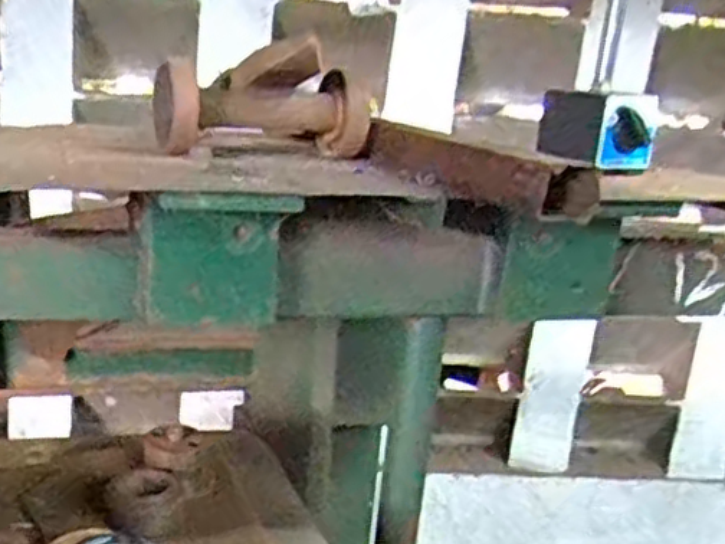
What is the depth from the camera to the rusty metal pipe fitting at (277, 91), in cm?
60.0
